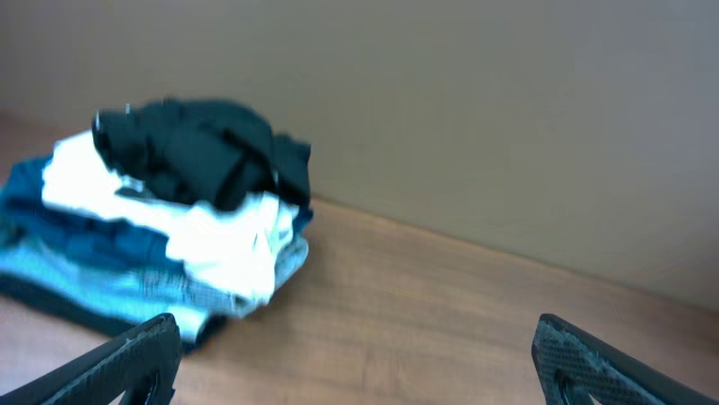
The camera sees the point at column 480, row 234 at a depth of 66.7cm.
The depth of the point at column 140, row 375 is 7.9cm.
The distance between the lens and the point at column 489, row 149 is 57.7cm.
